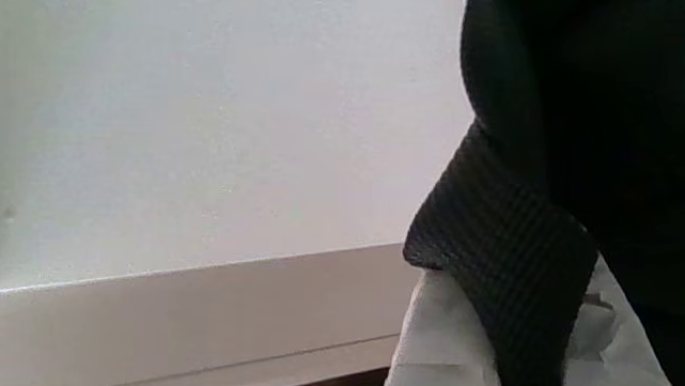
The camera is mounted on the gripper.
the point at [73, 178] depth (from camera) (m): 0.547
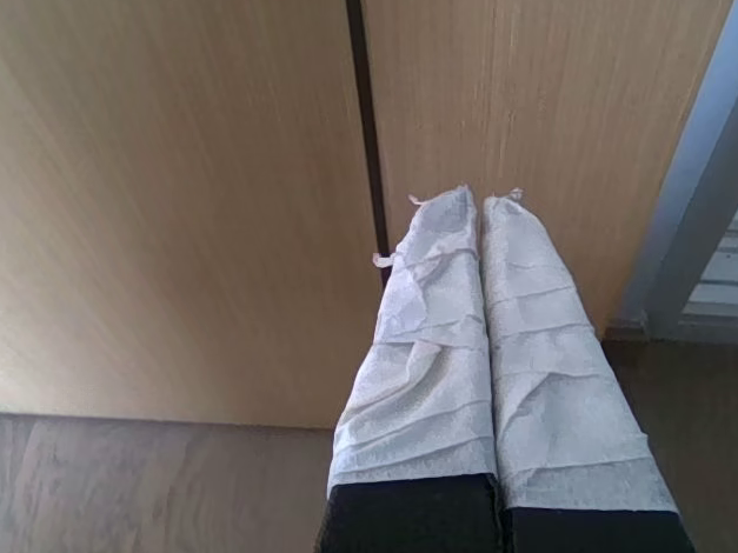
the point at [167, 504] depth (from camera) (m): 0.756
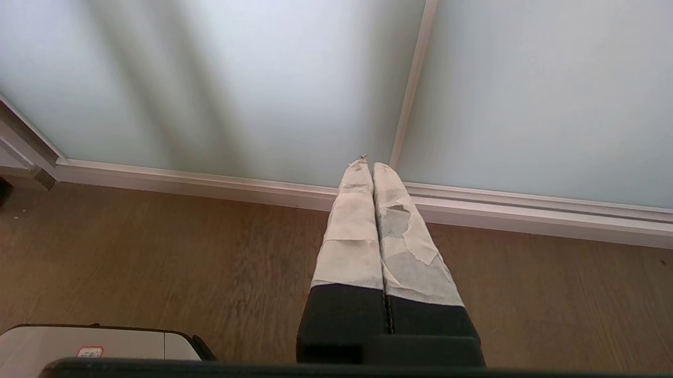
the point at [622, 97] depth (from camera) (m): 0.516
